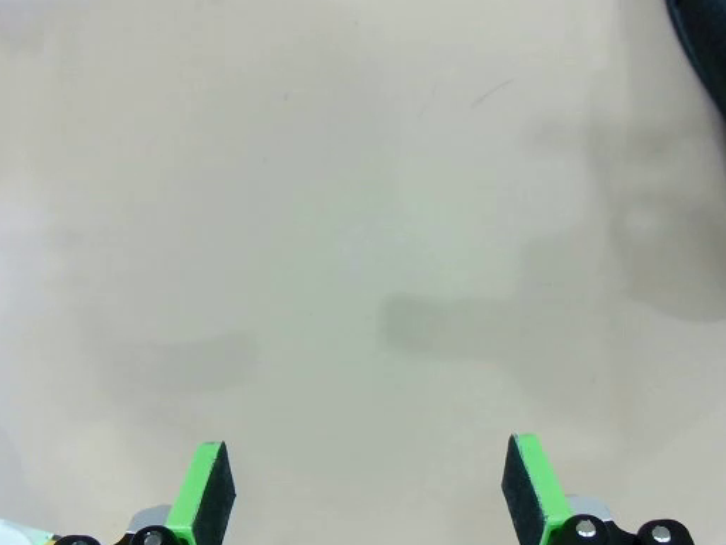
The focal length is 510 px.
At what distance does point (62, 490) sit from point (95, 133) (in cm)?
31.7

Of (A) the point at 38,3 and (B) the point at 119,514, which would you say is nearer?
(A) the point at 38,3

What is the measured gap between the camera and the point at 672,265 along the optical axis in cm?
26.0

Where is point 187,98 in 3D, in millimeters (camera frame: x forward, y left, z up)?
(303, 111, 112)

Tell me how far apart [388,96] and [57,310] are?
0.291 m

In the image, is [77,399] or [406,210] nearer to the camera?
[406,210]

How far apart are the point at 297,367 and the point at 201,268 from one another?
8.8 centimetres

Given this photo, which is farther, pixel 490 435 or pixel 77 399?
pixel 77 399

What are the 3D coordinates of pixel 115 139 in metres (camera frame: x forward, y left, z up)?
(0.318, 0.169, 0.093)

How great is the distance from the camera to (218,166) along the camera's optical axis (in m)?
0.306

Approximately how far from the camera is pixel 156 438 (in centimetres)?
35.0

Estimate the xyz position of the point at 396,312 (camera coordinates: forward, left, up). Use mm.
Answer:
(298, -20, -23)

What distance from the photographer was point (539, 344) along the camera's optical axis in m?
0.284

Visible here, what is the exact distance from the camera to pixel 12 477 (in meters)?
0.404

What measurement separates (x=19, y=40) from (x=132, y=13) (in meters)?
0.124

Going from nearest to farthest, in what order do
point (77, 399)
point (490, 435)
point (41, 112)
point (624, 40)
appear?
1. point (624, 40)
2. point (490, 435)
3. point (41, 112)
4. point (77, 399)

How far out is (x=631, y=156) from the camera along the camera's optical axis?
25.7cm

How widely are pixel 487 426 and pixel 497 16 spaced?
0.793 ft

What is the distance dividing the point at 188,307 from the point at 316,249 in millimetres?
97

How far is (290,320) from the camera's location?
0.312 m

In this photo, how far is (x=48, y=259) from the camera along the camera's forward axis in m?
0.346

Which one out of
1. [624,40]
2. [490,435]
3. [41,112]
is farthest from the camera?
[41,112]

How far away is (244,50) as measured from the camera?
0.291 meters
